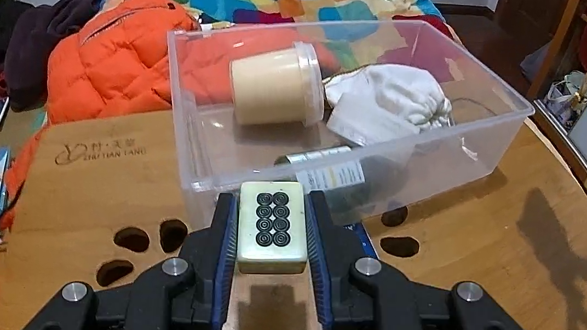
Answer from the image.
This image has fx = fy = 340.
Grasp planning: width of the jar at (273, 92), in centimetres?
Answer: 6.6 centimetres
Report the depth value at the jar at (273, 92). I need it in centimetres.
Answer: 24.8 centimetres
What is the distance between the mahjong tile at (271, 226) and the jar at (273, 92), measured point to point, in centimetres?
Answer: 14.4 centimetres
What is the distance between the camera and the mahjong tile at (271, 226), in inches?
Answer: 4.5 inches
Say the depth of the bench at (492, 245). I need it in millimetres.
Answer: 196 millimetres
